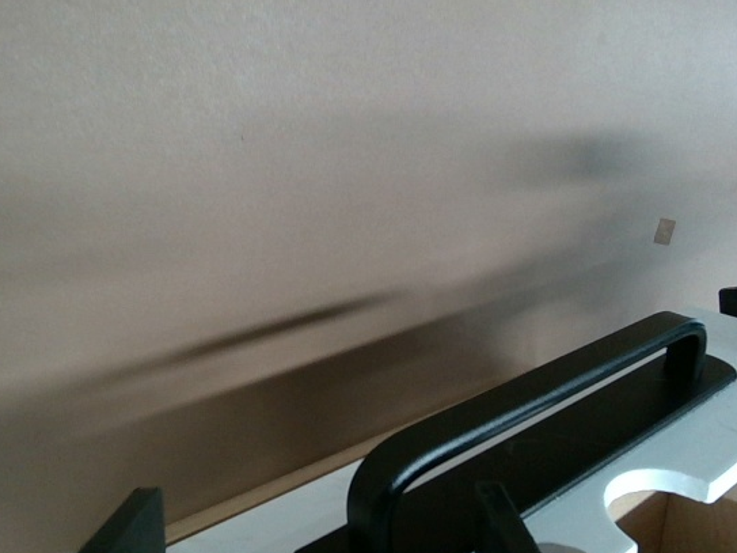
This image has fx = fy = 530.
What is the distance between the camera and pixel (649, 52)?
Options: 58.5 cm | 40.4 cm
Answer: 40.4 cm
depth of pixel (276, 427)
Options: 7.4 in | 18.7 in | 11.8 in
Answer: 11.8 in
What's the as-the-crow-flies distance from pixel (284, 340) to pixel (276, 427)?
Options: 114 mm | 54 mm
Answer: 54 mm
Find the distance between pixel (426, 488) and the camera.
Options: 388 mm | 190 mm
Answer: 190 mm
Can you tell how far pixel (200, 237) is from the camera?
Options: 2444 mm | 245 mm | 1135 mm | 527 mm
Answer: 245 mm
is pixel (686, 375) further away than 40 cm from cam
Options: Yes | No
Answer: No
